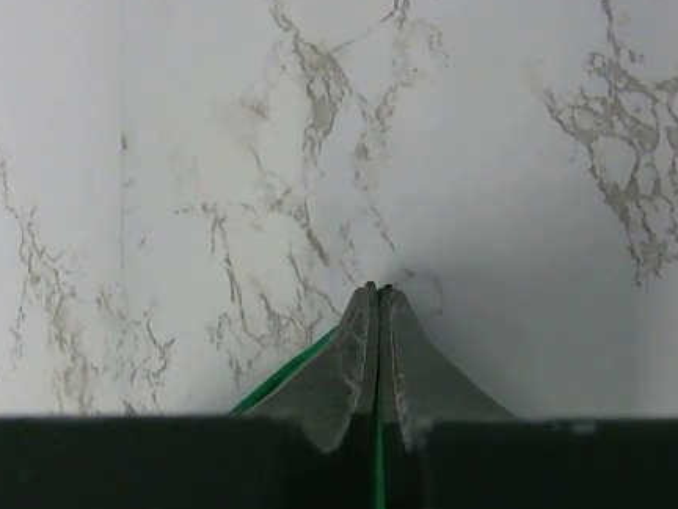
closest between the spot at <283, 280> and the spot at <576, 85>	The spot at <576, 85>.
depth to the spot at <233, 102>	18.0 centimeters.
the spot at <275, 80> depth	17.4 centimeters.
